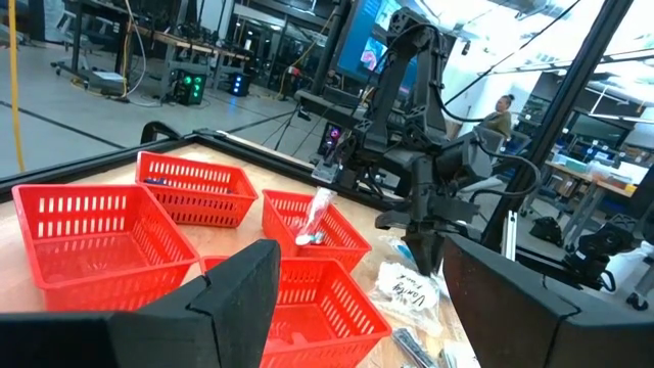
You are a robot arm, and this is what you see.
The camera is separated from the spot at pixel [115, 223] by 377 mm.
The camera is separated from the spot at pixel [361, 320] by 324 mm.
The distance separating the spot at pixel [427, 31] and the spot at pixel [115, 223] is roughly 582 mm.
The spot at pixel [374, 112] appears at a camera distance of 711 mm.
Comparing how far the spot at pixel [26, 193] and the spot at pixel [250, 62] are from the camera, the nearer is the spot at pixel [26, 193].
